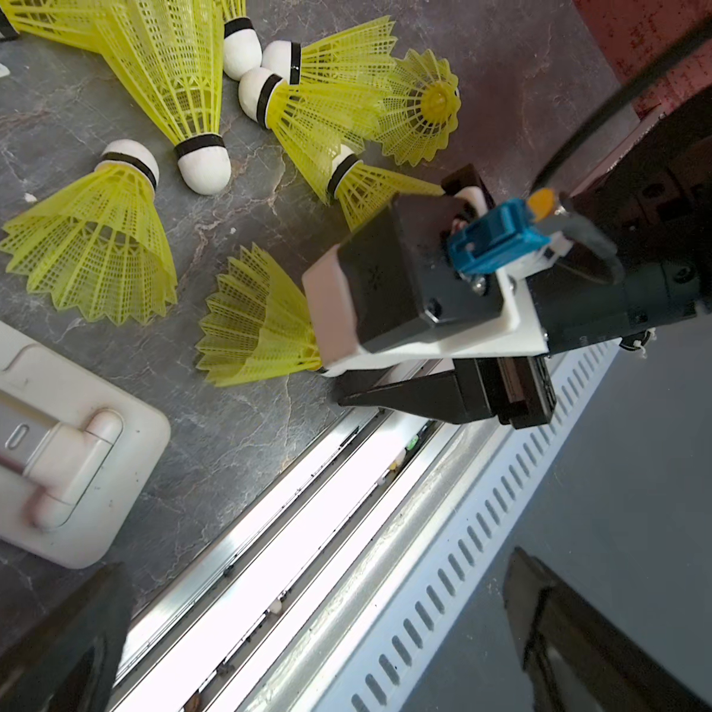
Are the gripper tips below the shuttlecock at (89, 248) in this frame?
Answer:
Yes.
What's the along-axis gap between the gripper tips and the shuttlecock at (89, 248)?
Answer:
4.9 in in the pointing direction.
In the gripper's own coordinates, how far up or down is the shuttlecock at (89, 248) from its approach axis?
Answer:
You'd move 1.8 in up.
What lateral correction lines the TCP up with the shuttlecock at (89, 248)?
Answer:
It's 4.2 in to the left.
